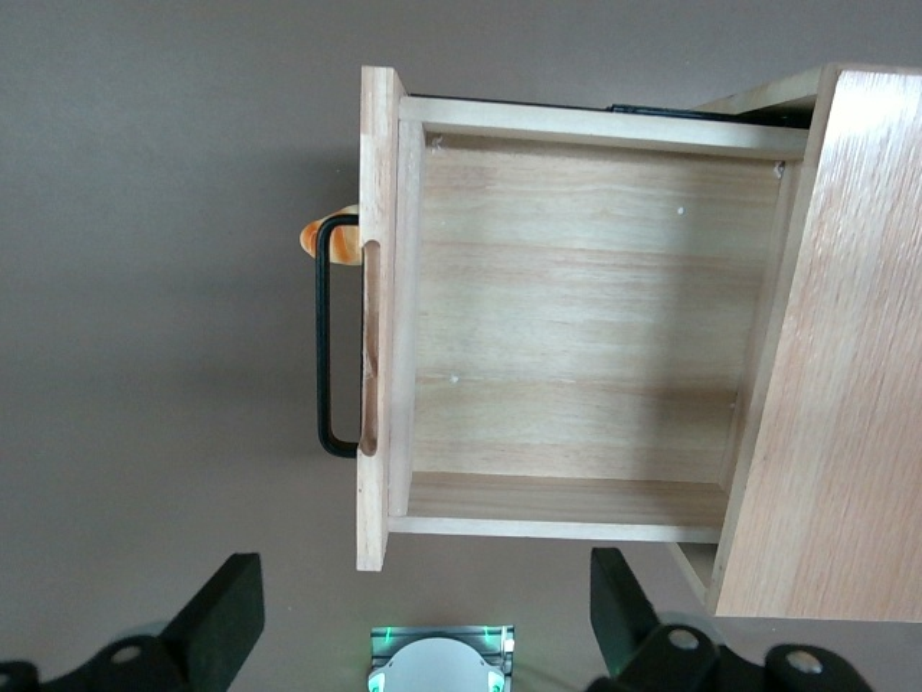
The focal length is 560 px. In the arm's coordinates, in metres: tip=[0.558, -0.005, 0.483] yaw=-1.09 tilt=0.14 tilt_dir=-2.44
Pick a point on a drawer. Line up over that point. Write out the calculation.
Drawer: pixel (578, 332)
Spot straight below the gripper: (435, 315)
Error right in the picture: about 0.110 m
Error up in the picture: about -0.014 m
Picture right, in the arm's axes = (cos(yaw), sin(yaw)) = (cos(-1.09), sin(-1.09)) = (0.462, -0.887)
Picture up, in the arm's axes = (-sin(yaw), cos(yaw)) = (0.887, 0.462)
Move = error right * picture right + error up * picture up = 0.110 * (0.462, -0.887) + (-0.014) * (0.887, 0.462) = (0.038, -0.104) m
Target = tip + move = (0.558, -0.005) + (0.038, -0.104) = (0.596, -0.109) m
Distance to move = sqrt(0.038^2 + (-0.104)^2) = 0.111 m
Lined up to begin with (within 0.02 m)? 0.111 >= 0.02, so no
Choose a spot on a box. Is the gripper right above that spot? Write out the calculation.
Box: pixel (834, 362)
Spot straight below the gripper: (435, 315)
Error right in the picture: about 0.231 m
Error up in the picture: about -0.003 m
Picture right, in the arm's axes = (cos(yaw), sin(yaw)) = (cos(-1.09), sin(-1.09)) = (0.462, -0.887)
Picture up, in the arm's axes = (-sin(yaw), cos(yaw)) = (0.887, 0.462)
Move = error right * picture right + error up * picture up = 0.231 * (0.462, -0.887) + (-0.003) * (0.887, 0.462) = (0.104, -0.206) m
Target = tip + move = (0.558, -0.005) + (0.104, -0.206) = (0.662, -0.211) m
Distance to move = sqrt(0.104^2 + (-0.206)^2) = 0.231 m
Lined up (within 0.02 m)? 0.231 >= 0.02, so no
